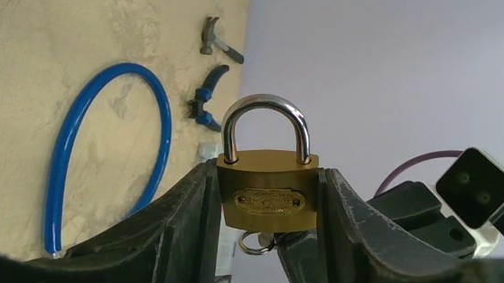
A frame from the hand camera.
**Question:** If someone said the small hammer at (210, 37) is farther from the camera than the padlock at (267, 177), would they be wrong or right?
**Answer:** right

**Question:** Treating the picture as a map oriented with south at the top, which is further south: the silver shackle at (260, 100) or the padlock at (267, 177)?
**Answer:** the silver shackle

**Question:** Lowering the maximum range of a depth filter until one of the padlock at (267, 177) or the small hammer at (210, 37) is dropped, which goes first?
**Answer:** the small hammer

